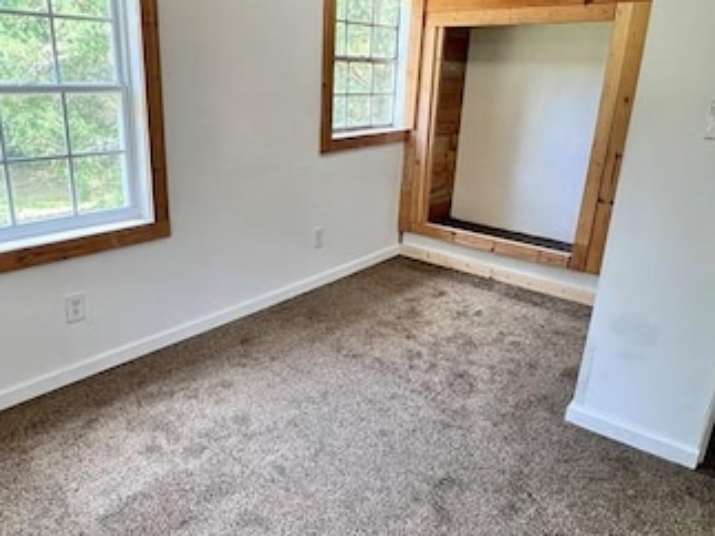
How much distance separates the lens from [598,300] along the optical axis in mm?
2360

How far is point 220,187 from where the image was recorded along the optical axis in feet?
9.70

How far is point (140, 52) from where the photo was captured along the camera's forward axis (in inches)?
94.1

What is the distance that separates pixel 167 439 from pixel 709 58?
239 cm

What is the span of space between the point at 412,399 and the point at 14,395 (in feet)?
5.81

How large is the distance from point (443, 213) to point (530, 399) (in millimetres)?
2411

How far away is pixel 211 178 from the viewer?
2.90 metres

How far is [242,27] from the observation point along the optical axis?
2825mm

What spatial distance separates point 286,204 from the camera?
134 inches

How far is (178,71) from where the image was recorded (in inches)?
102

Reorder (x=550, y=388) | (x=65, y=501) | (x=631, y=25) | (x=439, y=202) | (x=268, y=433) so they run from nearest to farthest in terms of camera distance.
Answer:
(x=65, y=501)
(x=268, y=433)
(x=550, y=388)
(x=631, y=25)
(x=439, y=202)

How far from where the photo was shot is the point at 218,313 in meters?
3.14

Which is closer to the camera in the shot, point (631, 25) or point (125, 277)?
point (125, 277)

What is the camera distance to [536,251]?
3866 mm

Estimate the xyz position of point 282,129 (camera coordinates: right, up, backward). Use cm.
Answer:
(-46, 82, -322)

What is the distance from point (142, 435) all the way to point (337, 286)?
75.3 inches

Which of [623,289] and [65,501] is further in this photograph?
[623,289]

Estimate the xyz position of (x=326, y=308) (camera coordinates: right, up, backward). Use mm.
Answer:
(-214, -258, -3493)

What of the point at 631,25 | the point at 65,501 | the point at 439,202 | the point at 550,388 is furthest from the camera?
the point at 439,202

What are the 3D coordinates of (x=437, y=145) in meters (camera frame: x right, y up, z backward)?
(0.61, 0.98, -4.42)

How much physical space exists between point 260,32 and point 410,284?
1972 mm

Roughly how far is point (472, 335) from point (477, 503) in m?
1.38

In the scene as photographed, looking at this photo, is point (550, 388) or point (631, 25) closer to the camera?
point (550, 388)
